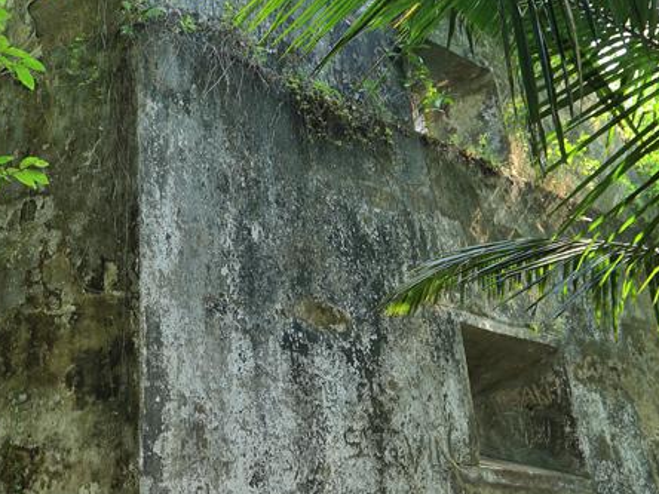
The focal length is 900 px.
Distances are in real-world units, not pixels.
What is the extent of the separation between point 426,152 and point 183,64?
6.96ft

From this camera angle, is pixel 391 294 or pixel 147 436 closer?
pixel 147 436

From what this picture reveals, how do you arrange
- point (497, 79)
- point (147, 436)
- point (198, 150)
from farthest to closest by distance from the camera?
point (497, 79), point (198, 150), point (147, 436)

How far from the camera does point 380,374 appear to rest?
5.53 meters

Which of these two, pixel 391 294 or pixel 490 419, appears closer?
pixel 391 294

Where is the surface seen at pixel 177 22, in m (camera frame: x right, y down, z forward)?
(-0.94, -1.38, 5.48)

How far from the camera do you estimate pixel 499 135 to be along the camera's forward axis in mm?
7889

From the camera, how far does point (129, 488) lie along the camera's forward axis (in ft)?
13.6

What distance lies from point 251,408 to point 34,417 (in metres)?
1.13

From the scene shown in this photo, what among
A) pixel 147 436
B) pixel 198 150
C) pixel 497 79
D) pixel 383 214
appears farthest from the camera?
pixel 497 79

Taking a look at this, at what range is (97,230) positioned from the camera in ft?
15.7

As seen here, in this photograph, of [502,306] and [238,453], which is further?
[502,306]

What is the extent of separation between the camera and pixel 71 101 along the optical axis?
17.2 ft

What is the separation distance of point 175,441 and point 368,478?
4.27 feet

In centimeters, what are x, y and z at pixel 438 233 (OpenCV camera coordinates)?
(70, -9, 652)

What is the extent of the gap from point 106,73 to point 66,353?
174cm

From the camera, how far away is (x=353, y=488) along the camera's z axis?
5.06 m

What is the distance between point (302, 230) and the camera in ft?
18.1

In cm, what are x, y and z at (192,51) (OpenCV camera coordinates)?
(-85, -120, 548)

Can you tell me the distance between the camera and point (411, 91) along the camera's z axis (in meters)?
7.23

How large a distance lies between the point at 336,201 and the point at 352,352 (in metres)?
1.00

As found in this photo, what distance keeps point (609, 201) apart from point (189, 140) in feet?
16.0

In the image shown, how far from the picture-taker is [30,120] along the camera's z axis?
5349mm
